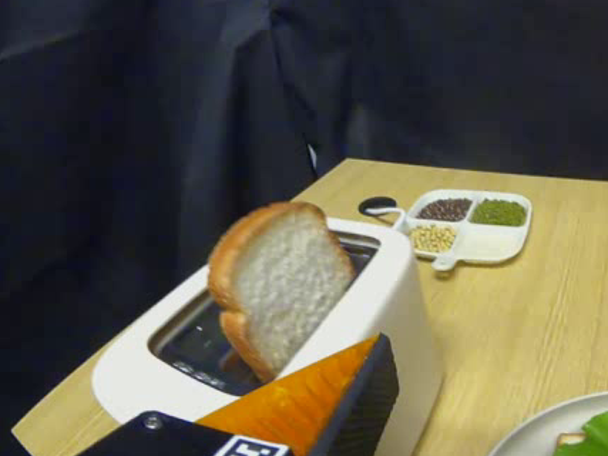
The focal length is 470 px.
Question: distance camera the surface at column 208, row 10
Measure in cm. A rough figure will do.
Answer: 86

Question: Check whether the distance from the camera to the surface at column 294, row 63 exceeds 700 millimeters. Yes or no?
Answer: Yes

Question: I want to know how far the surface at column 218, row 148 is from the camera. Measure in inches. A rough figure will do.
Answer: 38

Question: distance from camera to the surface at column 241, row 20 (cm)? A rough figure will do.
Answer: 90

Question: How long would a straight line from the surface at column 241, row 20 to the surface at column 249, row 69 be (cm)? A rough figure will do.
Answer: 12

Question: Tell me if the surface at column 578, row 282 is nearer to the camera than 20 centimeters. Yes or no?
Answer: No

